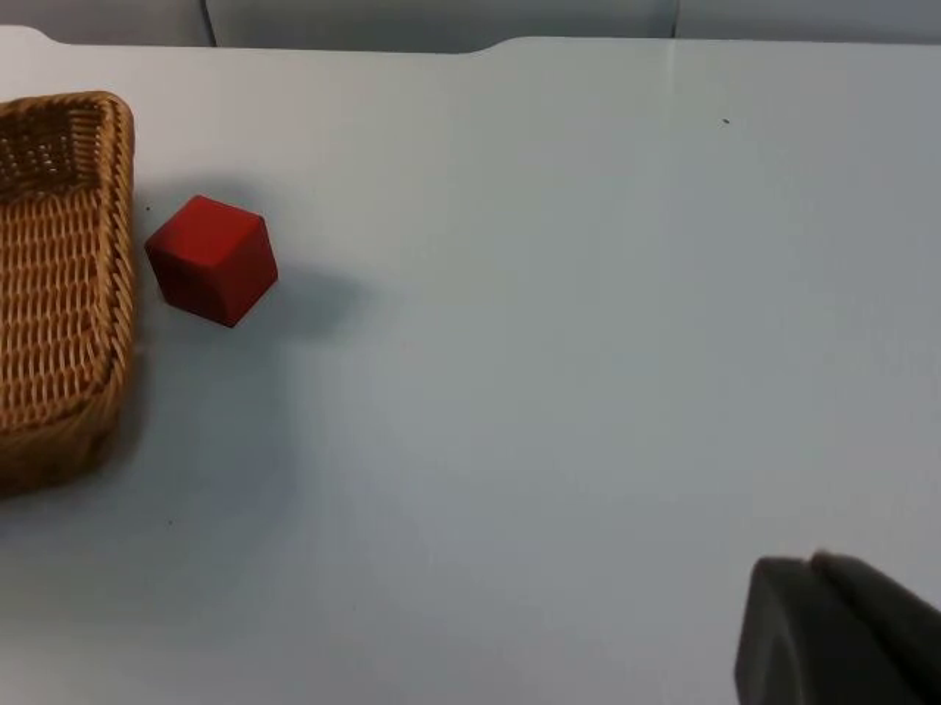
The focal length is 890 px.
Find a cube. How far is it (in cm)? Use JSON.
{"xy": [212, 259], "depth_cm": 50.3}
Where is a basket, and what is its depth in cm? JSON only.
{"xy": [68, 266], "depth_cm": 54.9}
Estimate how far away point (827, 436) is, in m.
0.468
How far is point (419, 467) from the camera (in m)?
0.462
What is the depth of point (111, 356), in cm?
44.7
